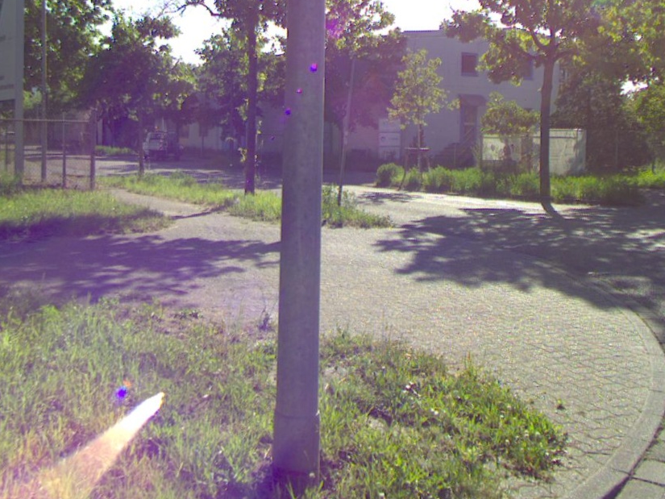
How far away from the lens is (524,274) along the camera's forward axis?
31.2ft

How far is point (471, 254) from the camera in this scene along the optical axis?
36.1 ft

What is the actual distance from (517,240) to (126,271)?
273 inches

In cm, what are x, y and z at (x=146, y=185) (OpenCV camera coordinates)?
(-490, -162, 2057)

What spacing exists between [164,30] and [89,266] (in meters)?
15.0

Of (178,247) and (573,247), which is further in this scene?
(573,247)

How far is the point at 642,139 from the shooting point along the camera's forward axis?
1308 inches

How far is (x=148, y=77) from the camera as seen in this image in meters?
22.1

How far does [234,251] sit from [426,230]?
4.62 meters

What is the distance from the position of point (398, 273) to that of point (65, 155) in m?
11.7

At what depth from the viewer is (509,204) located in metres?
18.9

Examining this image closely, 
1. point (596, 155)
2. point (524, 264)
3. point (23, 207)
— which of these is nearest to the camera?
point (524, 264)

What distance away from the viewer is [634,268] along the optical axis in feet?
33.2

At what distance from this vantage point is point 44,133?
2042 cm

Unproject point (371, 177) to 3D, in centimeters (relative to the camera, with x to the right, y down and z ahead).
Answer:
(143, -257, 2981)

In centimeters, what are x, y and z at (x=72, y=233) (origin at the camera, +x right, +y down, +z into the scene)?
(-335, -18, 1006)

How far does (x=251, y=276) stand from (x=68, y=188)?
8.31 meters

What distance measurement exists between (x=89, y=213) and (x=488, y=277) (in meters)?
5.61

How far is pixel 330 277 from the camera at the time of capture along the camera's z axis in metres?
8.47

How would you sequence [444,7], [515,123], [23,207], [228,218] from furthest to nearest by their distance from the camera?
[515,123], [444,7], [228,218], [23,207]

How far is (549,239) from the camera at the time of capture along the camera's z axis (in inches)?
507

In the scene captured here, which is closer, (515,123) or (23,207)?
(23,207)

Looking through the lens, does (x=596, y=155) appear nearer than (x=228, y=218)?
No
